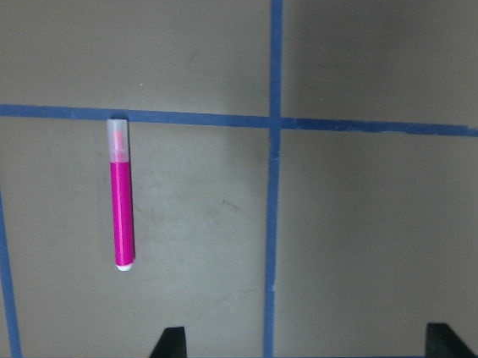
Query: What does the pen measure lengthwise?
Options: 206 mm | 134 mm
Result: 134 mm
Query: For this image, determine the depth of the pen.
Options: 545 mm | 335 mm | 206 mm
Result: 335 mm
